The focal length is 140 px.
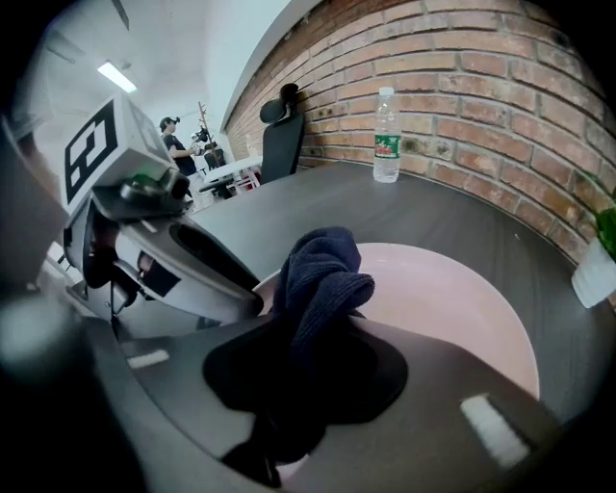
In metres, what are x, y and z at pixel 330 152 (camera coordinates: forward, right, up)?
(0.590, 0.101, 0.402)

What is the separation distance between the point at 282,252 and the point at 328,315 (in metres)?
0.140

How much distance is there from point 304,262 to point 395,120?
0.369 metres

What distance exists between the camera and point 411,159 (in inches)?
13.30

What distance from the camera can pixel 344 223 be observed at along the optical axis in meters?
0.226

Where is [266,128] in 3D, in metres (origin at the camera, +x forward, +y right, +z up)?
(0.769, -0.268, 0.723)

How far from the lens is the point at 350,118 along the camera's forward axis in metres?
0.423

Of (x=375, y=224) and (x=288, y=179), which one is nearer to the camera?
(x=375, y=224)

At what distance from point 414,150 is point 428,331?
45.1cm

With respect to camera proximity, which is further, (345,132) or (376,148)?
(345,132)

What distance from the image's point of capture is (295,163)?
1.881 ft

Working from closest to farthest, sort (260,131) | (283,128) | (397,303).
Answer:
(397,303), (283,128), (260,131)

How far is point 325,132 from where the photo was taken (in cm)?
55.0

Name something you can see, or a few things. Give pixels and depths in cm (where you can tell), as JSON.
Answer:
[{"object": "water bottle", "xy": [386, 135]}, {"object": "person", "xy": [172, 145]}, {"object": "cloth", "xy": [323, 279], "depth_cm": 8.5}, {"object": "plate", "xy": [453, 298]}, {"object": "office chair", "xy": [283, 135], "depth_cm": 60.0}]

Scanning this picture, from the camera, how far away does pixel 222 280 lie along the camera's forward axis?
0.258 feet

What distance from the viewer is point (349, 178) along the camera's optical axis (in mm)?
382

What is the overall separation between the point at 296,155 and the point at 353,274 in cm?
60.4

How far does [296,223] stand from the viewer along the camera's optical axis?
0.247 m
